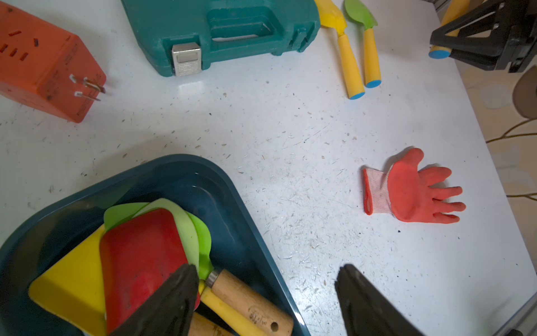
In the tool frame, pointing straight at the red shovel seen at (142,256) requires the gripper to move down.
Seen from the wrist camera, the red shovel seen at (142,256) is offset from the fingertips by 10.6 cm left.
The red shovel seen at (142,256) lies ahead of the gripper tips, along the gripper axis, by 4.7 cm.
